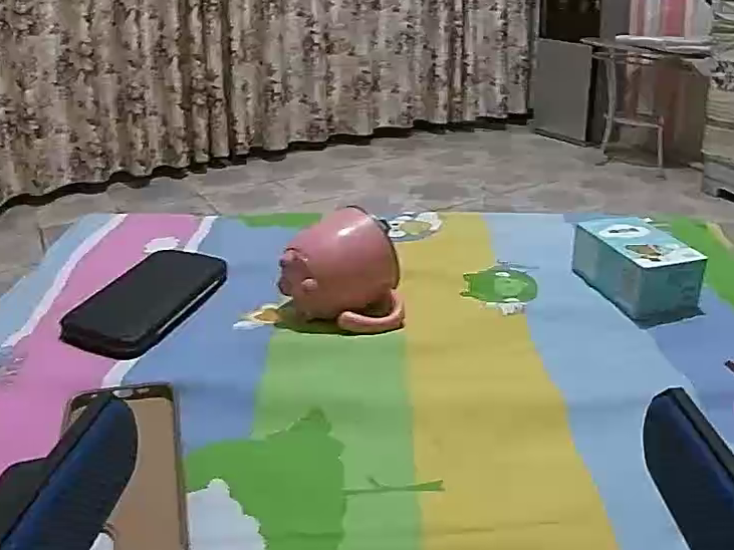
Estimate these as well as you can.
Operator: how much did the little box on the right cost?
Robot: i can't tell the price of the box from the photo.
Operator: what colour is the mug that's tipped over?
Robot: it's pink.
Operator: How wide is the pink mug at [340, 270], so I know how far to open the claw, in centimeters? Roughly is fine. Leave out the unit.
Robot: 9
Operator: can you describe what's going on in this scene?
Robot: a few objects are laid out on a colourful striped surface with cartoon pictures, including a mug on its side, a zip-up style case, a small box and a phone-like device. two dark gripper fingers poke in from the bottom corners. behind it all there's a tiled floor, a long patterned curtain and a small table.
Operator: How far is the black case at [144, 301] to the striped cartoon blanket at [487, 390], in centimeters? Roughly is fine. Leave out the unit.
Robot: 27
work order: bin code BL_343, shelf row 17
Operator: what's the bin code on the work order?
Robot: the bin code is BL_343.
